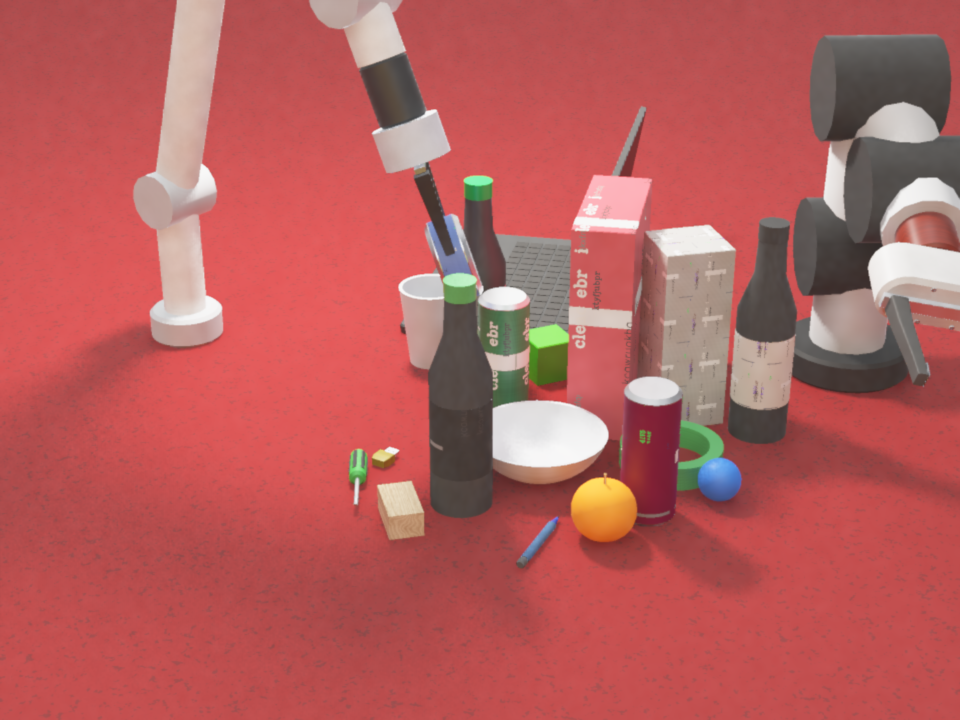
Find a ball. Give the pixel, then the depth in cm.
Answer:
(719, 479), 147.0 cm

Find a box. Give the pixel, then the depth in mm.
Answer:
(606, 295), 1534 mm

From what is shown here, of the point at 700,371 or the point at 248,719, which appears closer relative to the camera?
the point at 248,719

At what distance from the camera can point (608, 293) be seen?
1.53 metres

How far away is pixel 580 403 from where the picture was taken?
1592 mm

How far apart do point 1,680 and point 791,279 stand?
1.13 m

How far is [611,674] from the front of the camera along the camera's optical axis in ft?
4.11

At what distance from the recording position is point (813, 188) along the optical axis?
2294 millimetres

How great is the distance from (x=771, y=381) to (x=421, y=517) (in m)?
0.39

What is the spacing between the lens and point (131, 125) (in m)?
2.58

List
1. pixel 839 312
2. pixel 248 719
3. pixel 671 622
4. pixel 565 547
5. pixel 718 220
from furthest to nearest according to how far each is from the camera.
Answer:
pixel 718 220
pixel 839 312
pixel 565 547
pixel 671 622
pixel 248 719

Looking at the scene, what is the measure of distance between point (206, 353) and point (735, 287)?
0.67 metres

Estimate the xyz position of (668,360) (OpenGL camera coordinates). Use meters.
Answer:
(0.192, -0.001, -1.585)

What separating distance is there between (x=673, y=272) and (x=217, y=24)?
0.54 meters

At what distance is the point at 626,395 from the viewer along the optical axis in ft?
4.62

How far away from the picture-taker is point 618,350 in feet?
5.11

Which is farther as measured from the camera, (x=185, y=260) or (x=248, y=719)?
(x=185, y=260)

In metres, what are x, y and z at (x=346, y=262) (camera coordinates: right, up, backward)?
(-0.175, 0.128, -2.038)

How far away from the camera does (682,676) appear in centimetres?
125.0
